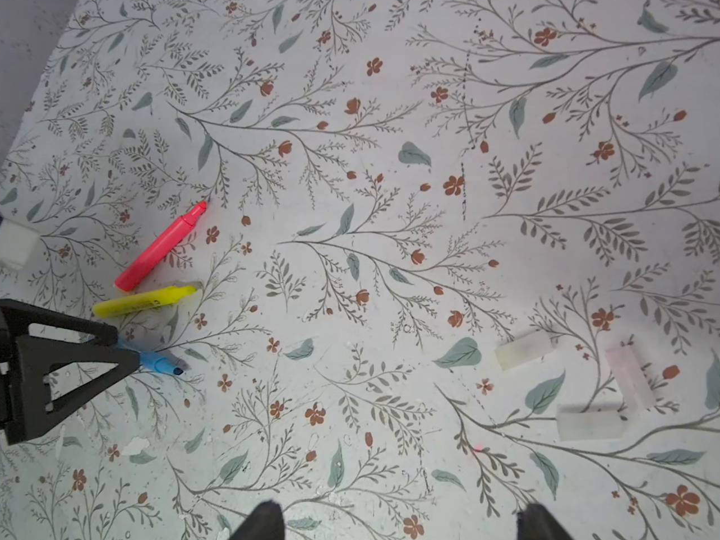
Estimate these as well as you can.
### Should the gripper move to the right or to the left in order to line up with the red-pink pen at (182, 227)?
left

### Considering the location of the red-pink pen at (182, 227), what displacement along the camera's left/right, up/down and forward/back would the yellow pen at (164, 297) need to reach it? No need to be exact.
right: 0.01 m, up: 0.06 m and forward: 0.01 m

